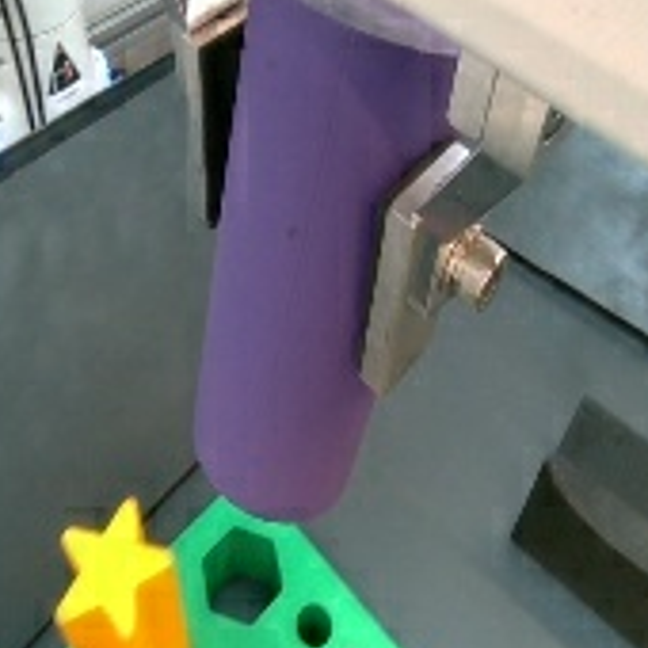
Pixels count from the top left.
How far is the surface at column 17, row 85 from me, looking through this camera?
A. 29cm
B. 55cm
B
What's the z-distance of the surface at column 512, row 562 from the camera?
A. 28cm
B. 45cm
B
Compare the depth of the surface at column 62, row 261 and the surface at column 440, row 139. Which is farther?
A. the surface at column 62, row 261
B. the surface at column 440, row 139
A
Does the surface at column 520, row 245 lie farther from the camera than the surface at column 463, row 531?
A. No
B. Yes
B
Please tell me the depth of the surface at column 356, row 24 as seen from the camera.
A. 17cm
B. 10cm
B
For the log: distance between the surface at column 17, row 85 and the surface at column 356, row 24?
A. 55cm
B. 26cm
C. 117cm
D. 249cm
A
